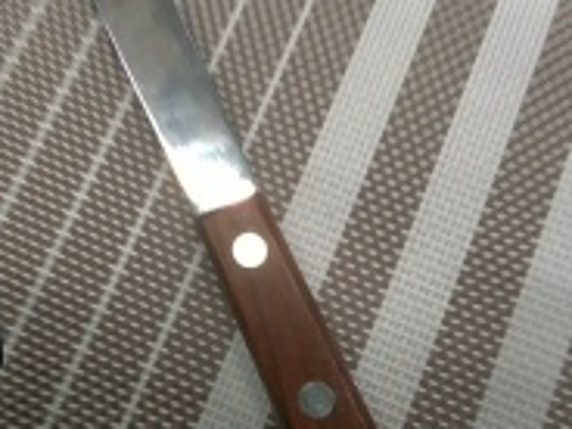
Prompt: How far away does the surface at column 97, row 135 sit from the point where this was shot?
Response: 13.1 cm

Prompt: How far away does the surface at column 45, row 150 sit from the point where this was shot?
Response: 13.0 cm

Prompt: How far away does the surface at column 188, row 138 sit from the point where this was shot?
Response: 12.9 cm

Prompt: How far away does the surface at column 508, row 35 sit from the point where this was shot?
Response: 13.5 cm

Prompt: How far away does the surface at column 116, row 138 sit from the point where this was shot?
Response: 13.1 cm

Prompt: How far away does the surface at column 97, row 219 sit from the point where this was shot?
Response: 12.8 cm

